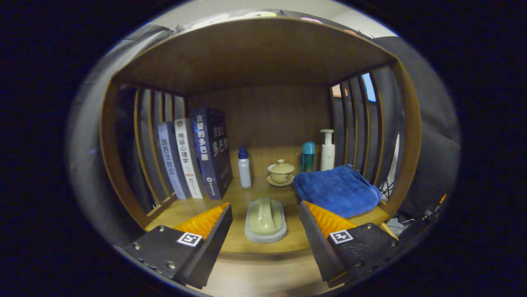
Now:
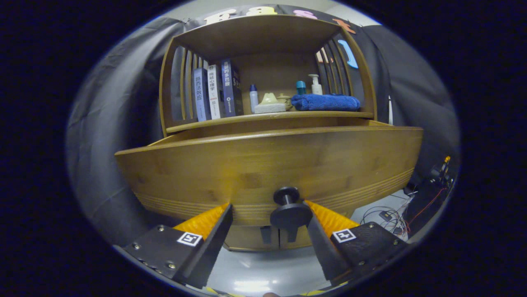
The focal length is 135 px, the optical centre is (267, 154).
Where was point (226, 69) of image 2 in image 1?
[200, 131]
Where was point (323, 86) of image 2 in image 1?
[337, 140]
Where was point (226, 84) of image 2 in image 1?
[203, 157]
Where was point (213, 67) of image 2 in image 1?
[182, 123]
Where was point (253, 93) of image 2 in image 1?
[244, 162]
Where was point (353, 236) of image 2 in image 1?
on the gripper
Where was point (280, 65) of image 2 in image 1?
[281, 108]
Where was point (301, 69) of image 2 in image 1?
[310, 110]
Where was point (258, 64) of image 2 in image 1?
[251, 104]
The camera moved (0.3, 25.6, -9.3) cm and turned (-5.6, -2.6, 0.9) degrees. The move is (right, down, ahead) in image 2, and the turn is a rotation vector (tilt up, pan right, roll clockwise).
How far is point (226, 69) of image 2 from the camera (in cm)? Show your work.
Same point in image 1: (200, 131)
Lens distortion: too large to triangulate
Estimated depth: about 37.5 cm
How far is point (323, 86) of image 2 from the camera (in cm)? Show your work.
Same point in image 1: (337, 140)
Lens distortion: too large to triangulate
Estimated depth: about 48.8 cm
